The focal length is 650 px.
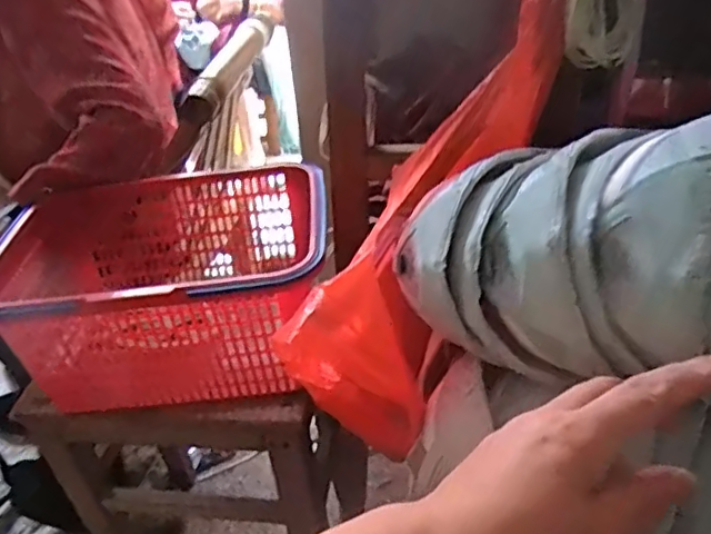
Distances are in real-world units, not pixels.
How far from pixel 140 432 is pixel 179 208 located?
26.2cm

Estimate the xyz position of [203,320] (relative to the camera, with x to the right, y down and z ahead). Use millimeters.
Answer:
(-139, 49, 585)

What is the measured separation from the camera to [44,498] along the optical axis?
3.465ft

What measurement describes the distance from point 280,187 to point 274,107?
1672 mm

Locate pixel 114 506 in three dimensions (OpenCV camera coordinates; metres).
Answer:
(-0.289, 0.287, 0.757)

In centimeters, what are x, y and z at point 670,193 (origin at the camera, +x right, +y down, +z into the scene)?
(15.7, -3.7, 33.4)

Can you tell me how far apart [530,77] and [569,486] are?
0.935 feet

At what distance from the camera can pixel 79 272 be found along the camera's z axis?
77.1 centimetres

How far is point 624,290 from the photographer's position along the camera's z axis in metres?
0.350

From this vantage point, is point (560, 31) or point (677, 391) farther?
point (560, 31)

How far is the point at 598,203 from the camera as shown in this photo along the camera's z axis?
364 mm

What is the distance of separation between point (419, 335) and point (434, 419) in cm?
7.0

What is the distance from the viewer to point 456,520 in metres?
0.292

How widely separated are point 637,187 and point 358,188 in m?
0.378

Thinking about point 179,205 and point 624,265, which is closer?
point 624,265

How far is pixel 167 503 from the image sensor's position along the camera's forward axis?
0.788 meters

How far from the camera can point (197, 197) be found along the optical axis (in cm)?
75.5

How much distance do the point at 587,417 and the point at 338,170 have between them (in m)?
0.425

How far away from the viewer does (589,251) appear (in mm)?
359

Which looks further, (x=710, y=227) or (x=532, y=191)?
(x=532, y=191)

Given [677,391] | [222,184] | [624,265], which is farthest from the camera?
[222,184]

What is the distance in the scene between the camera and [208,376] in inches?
25.28

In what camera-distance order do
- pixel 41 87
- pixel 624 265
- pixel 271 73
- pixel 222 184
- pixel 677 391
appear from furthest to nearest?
pixel 271 73
pixel 41 87
pixel 222 184
pixel 624 265
pixel 677 391
